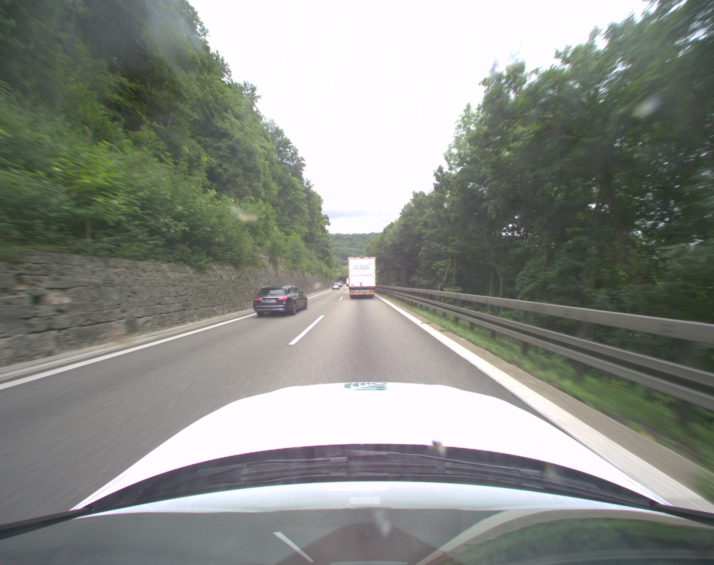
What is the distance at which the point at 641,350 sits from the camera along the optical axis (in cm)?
737

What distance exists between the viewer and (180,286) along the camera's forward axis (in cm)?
1055

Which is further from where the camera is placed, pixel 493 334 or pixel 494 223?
pixel 494 223

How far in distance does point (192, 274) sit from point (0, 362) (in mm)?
6678

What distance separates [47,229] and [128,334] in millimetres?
3142

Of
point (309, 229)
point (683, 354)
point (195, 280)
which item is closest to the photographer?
point (683, 354)

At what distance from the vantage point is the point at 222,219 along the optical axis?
1332 centimetres

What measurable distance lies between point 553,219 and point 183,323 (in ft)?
50.8

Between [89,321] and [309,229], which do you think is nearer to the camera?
[89,321]

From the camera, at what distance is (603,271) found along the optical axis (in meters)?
15.3

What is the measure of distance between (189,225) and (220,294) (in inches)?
144

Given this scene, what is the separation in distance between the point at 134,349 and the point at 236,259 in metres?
9.59

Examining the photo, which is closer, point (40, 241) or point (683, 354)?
point (683, 354)

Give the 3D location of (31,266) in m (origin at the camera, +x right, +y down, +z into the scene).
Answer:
(-7.28, -0.32, 5.88)

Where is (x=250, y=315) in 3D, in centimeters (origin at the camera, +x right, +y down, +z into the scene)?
(-467, 143, 1119)

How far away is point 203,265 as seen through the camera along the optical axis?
39.2 ft

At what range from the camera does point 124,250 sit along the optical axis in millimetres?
8390

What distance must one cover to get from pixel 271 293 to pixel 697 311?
14.6 metres

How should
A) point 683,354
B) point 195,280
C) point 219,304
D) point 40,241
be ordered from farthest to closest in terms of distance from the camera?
point 219,304 > point 195,280 > point 40,241 > point 683,354

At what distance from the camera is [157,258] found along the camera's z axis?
9.87 meters

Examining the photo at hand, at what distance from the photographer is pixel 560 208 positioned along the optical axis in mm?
10702

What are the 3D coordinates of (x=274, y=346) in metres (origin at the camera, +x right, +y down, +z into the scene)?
(-2.22, 1.64, 6.79)

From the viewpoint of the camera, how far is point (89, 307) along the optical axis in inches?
270
